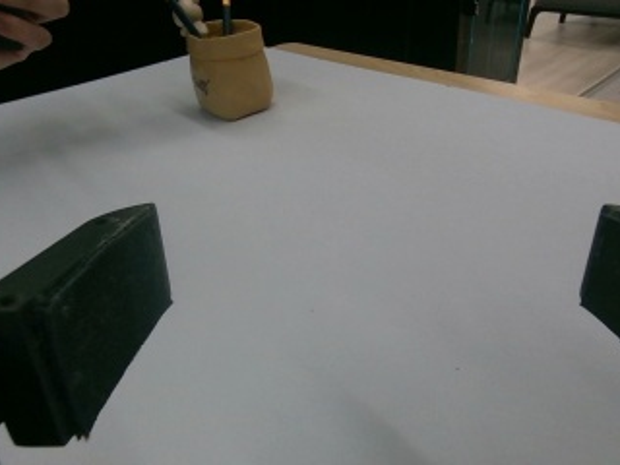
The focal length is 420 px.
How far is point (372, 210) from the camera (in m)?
0.274
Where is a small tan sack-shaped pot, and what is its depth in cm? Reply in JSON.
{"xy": [227, 59], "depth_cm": 37.6}
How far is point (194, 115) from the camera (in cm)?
43.1
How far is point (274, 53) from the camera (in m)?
0.607
